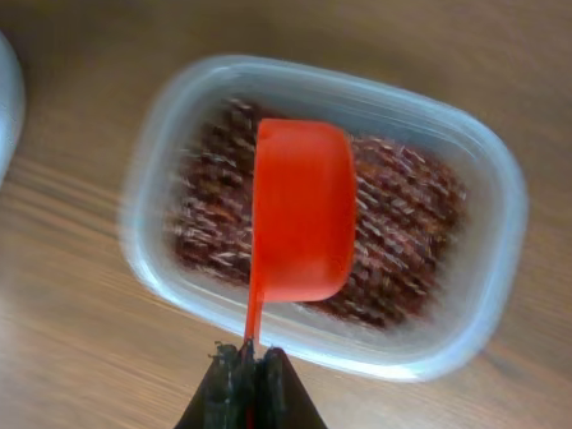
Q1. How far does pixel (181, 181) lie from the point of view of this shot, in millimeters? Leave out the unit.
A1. 201

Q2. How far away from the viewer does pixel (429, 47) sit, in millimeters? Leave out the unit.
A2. 256

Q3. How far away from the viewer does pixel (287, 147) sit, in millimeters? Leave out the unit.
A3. 127

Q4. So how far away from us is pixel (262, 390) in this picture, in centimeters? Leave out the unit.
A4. 7.1

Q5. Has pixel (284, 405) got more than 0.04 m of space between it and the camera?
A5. Yes.

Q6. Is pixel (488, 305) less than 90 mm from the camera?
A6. No.

